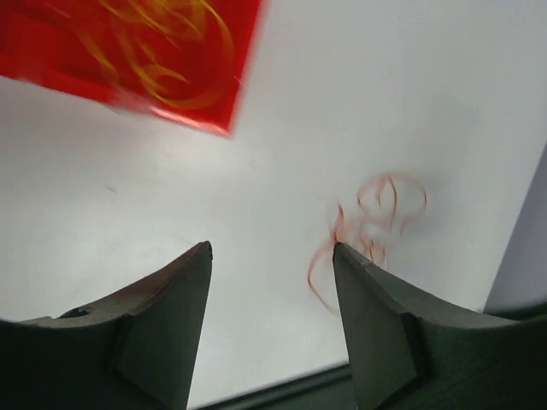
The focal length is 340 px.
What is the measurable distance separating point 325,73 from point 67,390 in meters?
0.358

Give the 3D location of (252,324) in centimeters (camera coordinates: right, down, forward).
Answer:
(-2.9, 14.0, 41.3)

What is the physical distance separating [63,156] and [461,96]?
0.505 meters

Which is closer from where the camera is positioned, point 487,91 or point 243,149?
point 243,149

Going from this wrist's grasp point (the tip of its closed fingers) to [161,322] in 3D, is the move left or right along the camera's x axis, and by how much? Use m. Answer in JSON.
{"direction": "left", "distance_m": 0.028}

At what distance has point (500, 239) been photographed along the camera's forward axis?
69.7 centimetres

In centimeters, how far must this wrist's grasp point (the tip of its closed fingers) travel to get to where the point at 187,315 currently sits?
5.2

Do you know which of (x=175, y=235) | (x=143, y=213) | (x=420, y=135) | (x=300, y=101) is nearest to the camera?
(x=143, y=213)

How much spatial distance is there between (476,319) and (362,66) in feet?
1.201

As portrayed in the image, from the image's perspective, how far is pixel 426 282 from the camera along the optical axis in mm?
597

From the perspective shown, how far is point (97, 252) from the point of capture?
0.292 metres

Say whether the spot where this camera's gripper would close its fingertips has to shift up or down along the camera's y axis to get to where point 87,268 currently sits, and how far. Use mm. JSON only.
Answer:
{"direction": "down", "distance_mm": 34}

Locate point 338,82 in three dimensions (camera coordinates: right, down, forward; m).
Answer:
(0.069, -0.140, 0.367)

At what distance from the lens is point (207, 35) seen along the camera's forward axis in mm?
251

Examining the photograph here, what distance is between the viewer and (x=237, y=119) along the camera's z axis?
32.1cm

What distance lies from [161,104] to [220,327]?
0.263m

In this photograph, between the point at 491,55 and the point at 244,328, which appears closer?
the point at 244,328

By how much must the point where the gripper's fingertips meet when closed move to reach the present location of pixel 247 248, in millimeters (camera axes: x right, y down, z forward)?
(-30, 26, 224)

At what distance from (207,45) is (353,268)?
0.704ft

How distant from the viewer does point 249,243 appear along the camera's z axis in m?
0.373

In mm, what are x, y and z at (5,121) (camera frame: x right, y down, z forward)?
(-191, -62, 234)

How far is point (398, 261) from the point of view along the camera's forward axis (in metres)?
0.531

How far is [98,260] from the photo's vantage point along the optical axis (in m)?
0.295

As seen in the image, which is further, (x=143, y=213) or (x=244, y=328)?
(x=244, y=328)

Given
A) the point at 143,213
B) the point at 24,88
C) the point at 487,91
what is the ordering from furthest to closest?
1. the point at 487,91
2. the point at 143,213
3. the point at 24,88

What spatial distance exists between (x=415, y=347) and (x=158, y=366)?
62 millimetres

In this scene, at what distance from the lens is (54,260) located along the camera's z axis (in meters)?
0.277
